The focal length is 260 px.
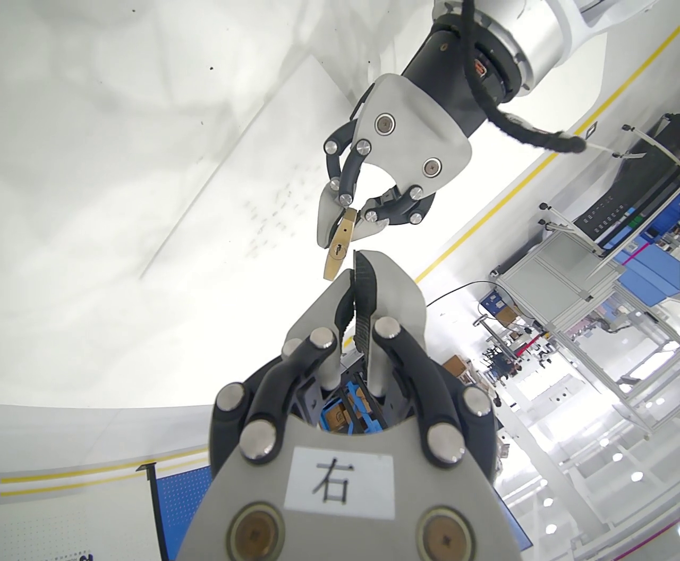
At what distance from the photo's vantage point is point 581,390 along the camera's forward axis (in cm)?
407.3

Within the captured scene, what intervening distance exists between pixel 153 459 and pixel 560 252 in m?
4.74

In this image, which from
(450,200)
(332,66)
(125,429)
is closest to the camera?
(332,66)

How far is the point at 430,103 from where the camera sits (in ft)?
0.46

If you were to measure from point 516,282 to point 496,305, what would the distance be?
27.11 inches

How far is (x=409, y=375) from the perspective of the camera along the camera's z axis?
73 millimetres

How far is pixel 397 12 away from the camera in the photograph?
0.721 feet

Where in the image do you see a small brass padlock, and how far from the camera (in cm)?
[337, 245], 17.3 cm

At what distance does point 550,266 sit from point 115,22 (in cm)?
351.8

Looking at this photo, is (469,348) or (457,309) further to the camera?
(469,348)

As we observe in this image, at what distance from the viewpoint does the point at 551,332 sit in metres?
2.56

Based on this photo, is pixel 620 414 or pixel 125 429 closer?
pixel 125 429

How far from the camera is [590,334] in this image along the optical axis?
2.67m

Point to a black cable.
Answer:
[505,121]

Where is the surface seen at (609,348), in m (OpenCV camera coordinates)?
(2.816, 0.881, 2.557)

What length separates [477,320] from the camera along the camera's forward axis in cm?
404.9

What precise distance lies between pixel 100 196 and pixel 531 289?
3.43 metres

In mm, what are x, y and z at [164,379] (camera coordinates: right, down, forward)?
(-316, 194, 416)

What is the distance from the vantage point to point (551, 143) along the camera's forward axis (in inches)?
4.12
